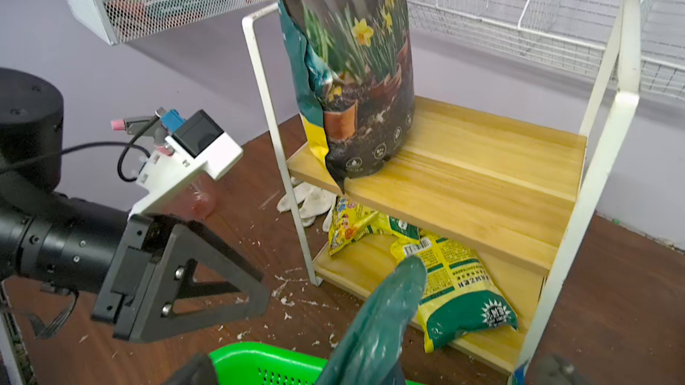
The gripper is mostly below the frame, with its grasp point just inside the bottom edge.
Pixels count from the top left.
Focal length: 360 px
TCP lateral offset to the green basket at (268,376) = Left: 4.3 inches.
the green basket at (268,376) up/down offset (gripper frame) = Down: 9.9 inches.
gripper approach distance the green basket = 7.1 inches.
